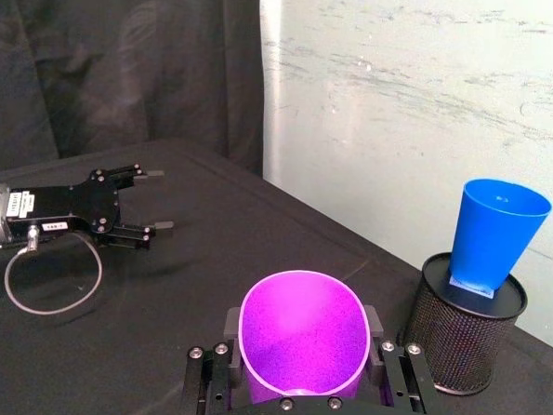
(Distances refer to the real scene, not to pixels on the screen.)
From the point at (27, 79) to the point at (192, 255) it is 49.9 cm.
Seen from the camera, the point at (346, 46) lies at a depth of 80.3 cm.
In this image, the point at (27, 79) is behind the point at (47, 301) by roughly 26.5 cm.
